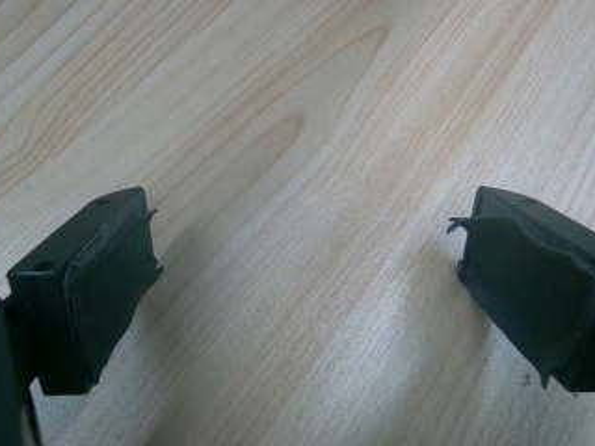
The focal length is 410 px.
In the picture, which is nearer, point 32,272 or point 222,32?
point 32,272

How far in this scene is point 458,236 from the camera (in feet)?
0.360

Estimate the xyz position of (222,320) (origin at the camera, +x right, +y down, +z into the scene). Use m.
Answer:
(-0.018, 0.024, 0.097)

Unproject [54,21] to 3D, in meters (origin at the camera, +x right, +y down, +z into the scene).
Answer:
(-0.083, -0.069, 0.134)

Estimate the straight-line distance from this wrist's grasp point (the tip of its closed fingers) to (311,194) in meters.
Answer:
0.007

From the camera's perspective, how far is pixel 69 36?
0.132 meters

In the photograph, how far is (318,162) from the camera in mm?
116

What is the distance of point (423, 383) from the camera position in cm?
9.4

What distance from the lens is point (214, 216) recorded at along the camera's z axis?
0.355ft

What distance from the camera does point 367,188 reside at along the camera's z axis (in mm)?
114

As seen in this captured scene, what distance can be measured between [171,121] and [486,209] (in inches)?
3.50

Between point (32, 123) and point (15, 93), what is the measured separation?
0.014 m

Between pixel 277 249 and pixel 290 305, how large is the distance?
1.5 centimetres

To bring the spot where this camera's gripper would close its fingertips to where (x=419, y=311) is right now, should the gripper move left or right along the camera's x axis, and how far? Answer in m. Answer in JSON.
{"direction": "right", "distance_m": 0.030}

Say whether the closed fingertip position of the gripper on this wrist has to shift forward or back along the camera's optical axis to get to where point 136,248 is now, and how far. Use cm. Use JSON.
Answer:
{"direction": "back", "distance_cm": 2.2}

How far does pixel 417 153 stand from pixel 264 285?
0.059m

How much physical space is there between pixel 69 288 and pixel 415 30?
0.132 m

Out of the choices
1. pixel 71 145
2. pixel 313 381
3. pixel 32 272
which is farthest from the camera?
pixel 71 145

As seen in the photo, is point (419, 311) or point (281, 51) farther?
point (281, 51)

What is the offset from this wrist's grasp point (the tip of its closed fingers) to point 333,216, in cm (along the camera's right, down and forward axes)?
(0.9, 0.3, 0.2)

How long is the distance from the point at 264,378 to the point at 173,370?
0.021 meters

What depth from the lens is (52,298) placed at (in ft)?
0.205

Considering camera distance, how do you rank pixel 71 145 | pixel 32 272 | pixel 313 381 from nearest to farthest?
pixel 32 272, pixel 313 381, pixel 71 145

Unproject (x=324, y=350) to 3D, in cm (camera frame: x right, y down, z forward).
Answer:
(0.6, 3.0, 9.6)

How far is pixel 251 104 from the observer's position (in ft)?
0.405

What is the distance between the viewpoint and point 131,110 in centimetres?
12.1

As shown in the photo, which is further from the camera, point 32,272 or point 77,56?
point 77,56
